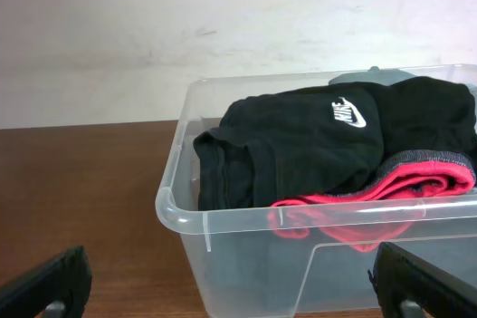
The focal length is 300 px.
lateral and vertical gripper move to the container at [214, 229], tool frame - 0.010m to the left, 0.036m down
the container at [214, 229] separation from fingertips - 0.068m
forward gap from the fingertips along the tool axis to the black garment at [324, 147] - 0.129m
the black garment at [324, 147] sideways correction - 0.068m to the right
